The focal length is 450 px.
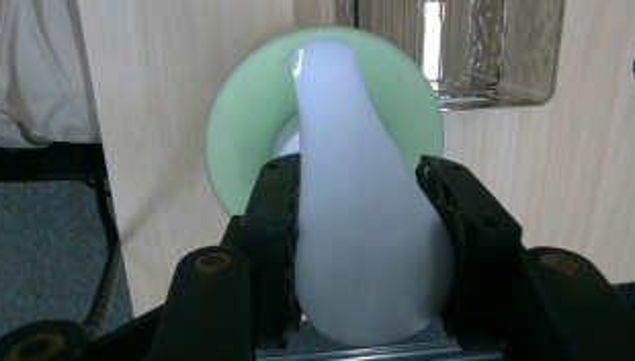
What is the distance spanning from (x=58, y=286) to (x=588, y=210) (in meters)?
1.115

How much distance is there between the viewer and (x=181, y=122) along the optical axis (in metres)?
0.380

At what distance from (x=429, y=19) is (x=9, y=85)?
14.33 inches

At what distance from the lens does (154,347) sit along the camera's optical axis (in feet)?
0.181

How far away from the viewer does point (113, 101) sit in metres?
0.368

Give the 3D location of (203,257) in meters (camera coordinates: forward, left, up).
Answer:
(0.073, 0.019, -0.012)

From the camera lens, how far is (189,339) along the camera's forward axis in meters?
0.056

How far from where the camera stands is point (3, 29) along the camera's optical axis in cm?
36.7

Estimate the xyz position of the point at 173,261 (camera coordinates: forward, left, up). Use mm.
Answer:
(423, 135, -76)

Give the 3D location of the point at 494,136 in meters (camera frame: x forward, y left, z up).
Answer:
(0.420, -0.169, 0.042)

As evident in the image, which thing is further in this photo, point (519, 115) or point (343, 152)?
point (519, 115)

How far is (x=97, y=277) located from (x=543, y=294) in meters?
1.182

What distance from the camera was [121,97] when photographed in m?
0.367

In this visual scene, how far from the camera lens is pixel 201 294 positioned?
0.212ft

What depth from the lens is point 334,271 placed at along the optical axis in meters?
0.082

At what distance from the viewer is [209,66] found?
0.367 metres

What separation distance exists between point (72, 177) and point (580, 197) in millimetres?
545

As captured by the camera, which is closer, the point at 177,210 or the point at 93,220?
the point at 177,210

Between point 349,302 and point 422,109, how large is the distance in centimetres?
9.5

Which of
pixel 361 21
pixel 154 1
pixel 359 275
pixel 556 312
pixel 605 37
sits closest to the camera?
pixel 556 312

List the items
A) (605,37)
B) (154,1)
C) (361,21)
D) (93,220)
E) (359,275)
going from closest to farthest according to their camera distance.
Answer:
(359,275) → (154,1) → (361,21) → (605,37) → (93,220)

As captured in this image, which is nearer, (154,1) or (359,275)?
(359,275)
